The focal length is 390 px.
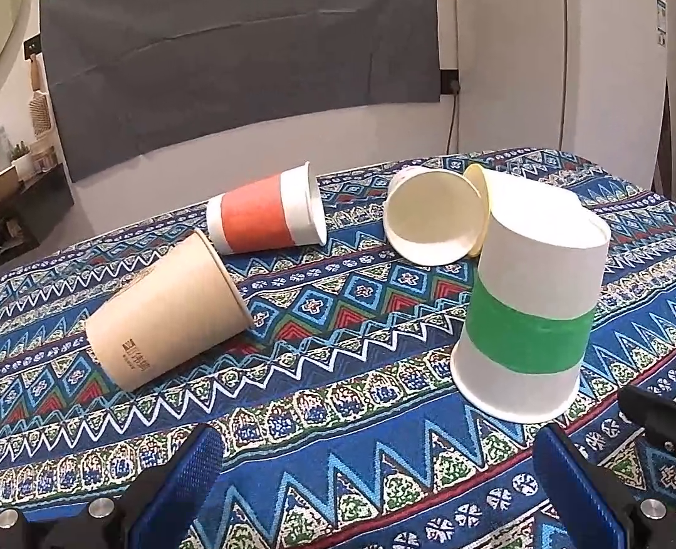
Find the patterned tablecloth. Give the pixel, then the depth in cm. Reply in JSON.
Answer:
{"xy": [314, 475], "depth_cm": 15.0}

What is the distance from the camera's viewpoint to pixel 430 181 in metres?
0.26

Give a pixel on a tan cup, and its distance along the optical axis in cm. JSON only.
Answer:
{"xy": [170, 312], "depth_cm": 18.7}

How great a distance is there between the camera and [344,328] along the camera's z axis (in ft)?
0.77

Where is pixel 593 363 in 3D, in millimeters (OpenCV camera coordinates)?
(146, 48, 181)

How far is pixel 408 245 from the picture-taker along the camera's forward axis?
0.948ft

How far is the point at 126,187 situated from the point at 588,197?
1096mm

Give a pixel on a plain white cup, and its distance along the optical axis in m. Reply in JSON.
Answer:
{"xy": [430, 218], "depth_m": 0.283}

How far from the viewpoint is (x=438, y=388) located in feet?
0.60

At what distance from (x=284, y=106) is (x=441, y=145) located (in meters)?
0.54

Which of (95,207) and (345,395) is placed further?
(95,207)

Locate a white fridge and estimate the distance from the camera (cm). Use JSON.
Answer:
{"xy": [559, 67], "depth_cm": 72.1}

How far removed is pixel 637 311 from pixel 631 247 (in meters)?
0.12

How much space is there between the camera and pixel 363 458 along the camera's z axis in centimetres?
15.5

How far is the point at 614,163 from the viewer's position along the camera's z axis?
0.83m

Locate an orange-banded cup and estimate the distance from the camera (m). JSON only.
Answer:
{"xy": [267, 218], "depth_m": 0.295}

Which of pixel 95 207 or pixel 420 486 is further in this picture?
pixel 95 207

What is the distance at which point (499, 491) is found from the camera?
130mm

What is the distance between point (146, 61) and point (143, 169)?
0.31m

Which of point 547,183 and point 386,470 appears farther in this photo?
point 547,183

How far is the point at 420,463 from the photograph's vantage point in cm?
14.9

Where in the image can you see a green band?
(529, 339)

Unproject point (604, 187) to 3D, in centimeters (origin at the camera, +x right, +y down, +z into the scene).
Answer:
(34.5, -12.6, 41.2)
